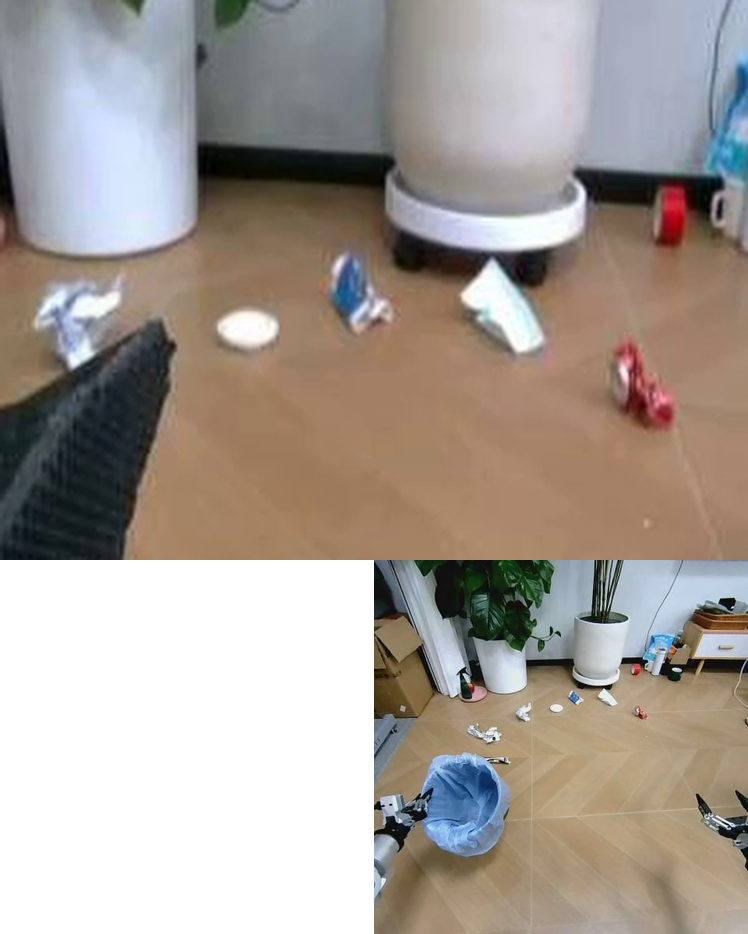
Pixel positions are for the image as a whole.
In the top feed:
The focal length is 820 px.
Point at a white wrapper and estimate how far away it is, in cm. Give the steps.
Location: (500, 305)
Edge pixels: (474, 279), (534, 351)
Size in the image = √((534 - 474)² + (351 - 279)²) = 94 px
Actual size ≈ 15.0 cm
Depth = focal length · actual size / size in the image = 820 · 15.0 / 94 = 130.9 cm
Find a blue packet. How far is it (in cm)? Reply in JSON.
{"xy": [355, 289], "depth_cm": 135.3}
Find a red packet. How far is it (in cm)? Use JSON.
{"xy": [644, 383], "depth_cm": 112.8}
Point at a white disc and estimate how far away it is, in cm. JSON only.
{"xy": [244, 326], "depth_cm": 127.1}
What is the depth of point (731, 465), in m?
1.061
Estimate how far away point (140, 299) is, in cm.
138.9
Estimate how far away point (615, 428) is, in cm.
111.7
